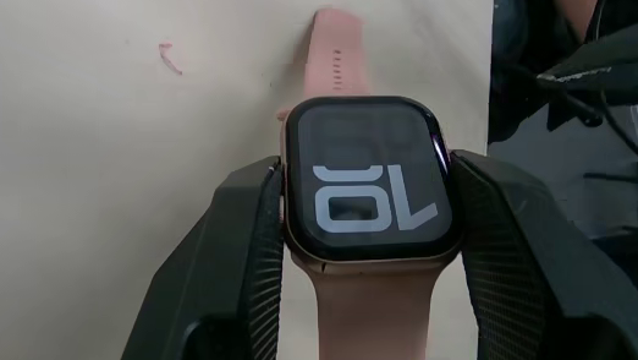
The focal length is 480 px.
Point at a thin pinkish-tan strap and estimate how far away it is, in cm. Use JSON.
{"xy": [372, 315], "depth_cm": 8.8}
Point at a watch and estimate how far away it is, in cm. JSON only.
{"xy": [372, 213], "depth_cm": 8.7}
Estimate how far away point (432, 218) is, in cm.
8.7
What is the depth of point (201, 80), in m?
0.148
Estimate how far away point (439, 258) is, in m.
0.084
